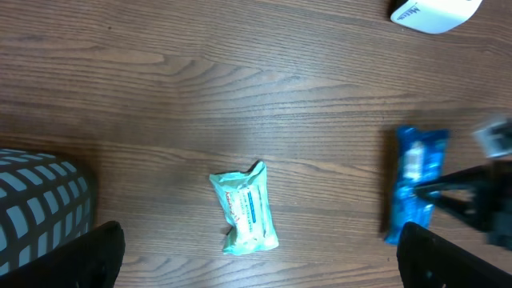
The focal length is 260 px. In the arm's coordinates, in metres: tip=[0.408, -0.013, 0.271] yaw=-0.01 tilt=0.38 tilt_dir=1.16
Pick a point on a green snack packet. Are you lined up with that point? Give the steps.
Green snack packet: pixel (241, 187)
Where the gripper would land: (226, 147)
Error right in the picture ≈ 0.018 m
Error up in the picture ≈ -0.051 m
Picture right, in the arm's axes = (cos(yaw), sin(yaw)) = (cos(-0.01), sin(-0.01)) = (1.000, -0.010)
Picture up, in the arm's axes = (-sin(yaw), cos(yaw)) = (0.010, 1.000)
Move = error right · picture right + error up · picture up = 0.018 · (1.000, -0.010) + (-0.051) · (0.010, 1.000) = (0.017, -0.051) m
Target = tip + move = (0.408, -0.013) + (0.017, -0.051) = (0.425, -0.064) m
Distance to move = √(0.017² + (-0.051)²) = 0.054 m
Lined up (within 0.02 m)? 0.054 ≥ 0.02, so no
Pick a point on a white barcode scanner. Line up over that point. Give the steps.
White barcode scanner: pixel (433, 16)
Where the gripper would land: (226, 147)
Error right in the picture ≈ 0.269 m
Error up in the picture ≈ 0.178 m
Picture right, in the arm's axes = (cos(yaw), sin(yaw)) = (cos(-0.01), sin(-0.01)) = (1.000, -0.010)
Picture up, in the arm's axes = (-sin(yaw), cos(yaw)) = (0.010, 1.000)
Move = error right · picture right + error up · picture up = 0.269 · (1.000, -0.010) + 0.178 · (0.010, 1.000) = (0.271, 0.175) m
Target = tip + move = (0.408, -0.013) + (0.271, 0.175) = (0.679, 0.162) m
Distance to move = √(0.271² + 0.175²) = 0.323 m
Already lined up (within 0.02 m)? 0.323 ≥ 0.02, so no
